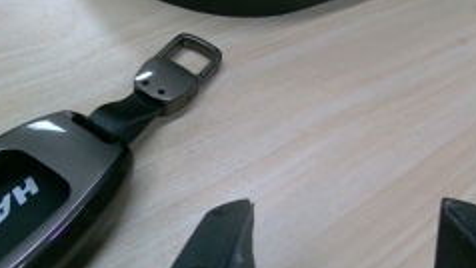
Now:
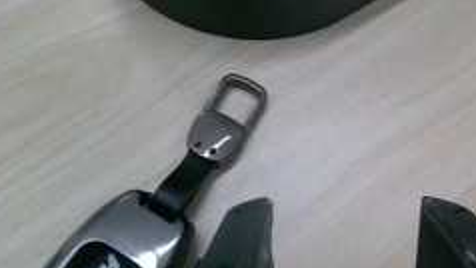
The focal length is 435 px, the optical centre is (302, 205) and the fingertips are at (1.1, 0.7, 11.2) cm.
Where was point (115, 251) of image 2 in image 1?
[36, 161]
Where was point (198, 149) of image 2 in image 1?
[146, 87]
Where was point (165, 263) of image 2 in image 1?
[96, 180]
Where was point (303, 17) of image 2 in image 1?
out of view
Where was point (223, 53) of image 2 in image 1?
[177, 20]
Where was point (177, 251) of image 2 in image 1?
[111, 171]
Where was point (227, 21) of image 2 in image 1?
out of view
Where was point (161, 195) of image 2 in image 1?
[98, 119]
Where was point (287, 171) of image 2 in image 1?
[238, 126]
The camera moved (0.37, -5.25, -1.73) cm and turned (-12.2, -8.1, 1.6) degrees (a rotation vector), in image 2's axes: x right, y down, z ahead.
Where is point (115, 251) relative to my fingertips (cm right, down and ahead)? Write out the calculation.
In image 1: (36, 161)
Lens distortion: small
With the camera's turn undone = (36, 161) rotated by (12.2, 8.1, -1.6) degrees = (103, 77)
Parallax in y = 77 - 251 = -174 px
Pixels from centre = 77 - 205 = -128 px
Depth = (focal length × move down - pixels from centre × move ahead) / parallax = (435 × (-5.25) - (-128) × (-1.73)) / (-174) = (-2283.75 - 221.44) / (-174) = -2505.19 / (-174) = 14.4 cm
Right of the camera = (x - centre x) × depth / focal length = (115 - 302) × 14.4 / 435 = -6.2 cm
Down from the camera = (y - centre y) × depth / focal length = (251 - 205) × 14.4 / 435 = 1.5 cm
From the fingertips = (right, down, depth) - fingertips = (-6.2, 1.5, 14.4) - (1.1, 0.7, 11.2) = (-7.3, 0.8, 3.2) cm
Between the fingers? no
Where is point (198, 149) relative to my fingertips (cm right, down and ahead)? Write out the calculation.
In image 1: (146, 87)
Lens distortion: small
With the camera's turn undone = (146, 87) rotated by (12.2, 8.1, -1.6) degrees = (198, -9)
Parallax in y = -9 - 149 = -158 px
Pixels from centre = -9 - 205 = -214 px
Depth = (focal length × move down - pixels from centre × move ahead) / parallax = (435 × (-5.25) - (-214) × (-1.73)) / (-158) = (-2283.75 - 370.22) / (-158) = -2653.97 / (-158) = 16.8 cm
Right of the camera = (x - centre x) × depth / focal length = (198 - 302) × 16.8 / 435 = -4.0 cm
Down from the camera = (y - centre y) × depth / focal length = (149 - 205) × 16.8 / 435 = -2.2 cm
From the fingertips = (right, down, depth) - fingertips = (-4.0, -2.2, 16.8) - (1.1, 0.7, 11.2) = (-5.1, -2.9, 5.6) cm
Between the fingers? no
